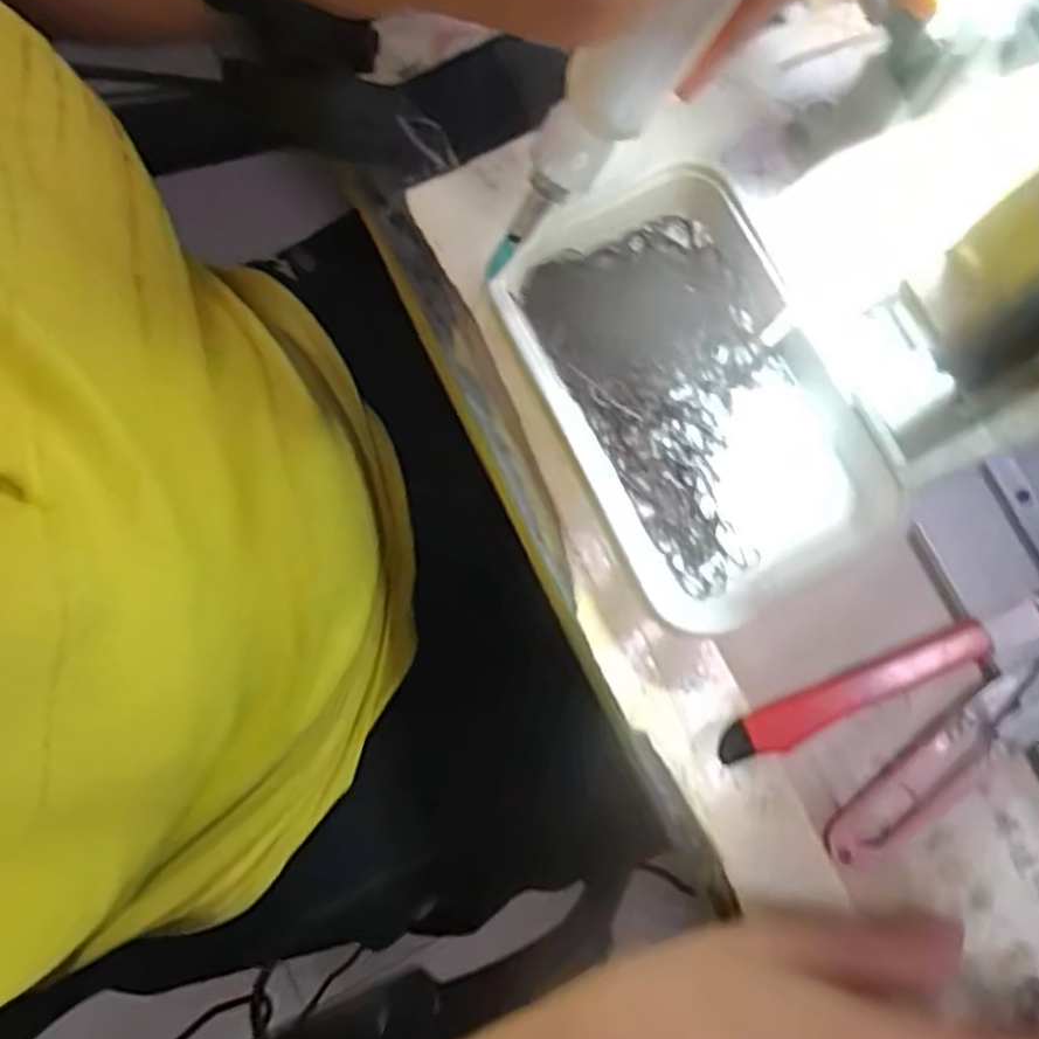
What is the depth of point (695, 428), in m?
0.32
